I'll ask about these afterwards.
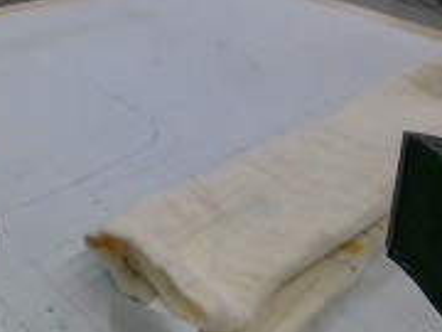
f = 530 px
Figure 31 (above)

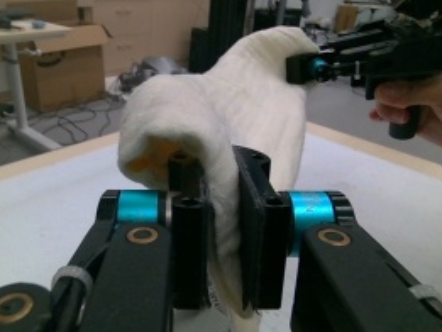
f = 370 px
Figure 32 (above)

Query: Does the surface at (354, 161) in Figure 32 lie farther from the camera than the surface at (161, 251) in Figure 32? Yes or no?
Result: Yes.
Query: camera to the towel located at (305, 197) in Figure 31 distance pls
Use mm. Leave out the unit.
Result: 249
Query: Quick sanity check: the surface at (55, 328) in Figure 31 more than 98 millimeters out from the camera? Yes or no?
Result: Yes.
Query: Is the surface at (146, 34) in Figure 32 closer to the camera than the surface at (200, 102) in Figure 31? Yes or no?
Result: No.
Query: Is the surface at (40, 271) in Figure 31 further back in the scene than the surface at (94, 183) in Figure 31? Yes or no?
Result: No.
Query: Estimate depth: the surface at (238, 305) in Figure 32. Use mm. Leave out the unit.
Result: 97
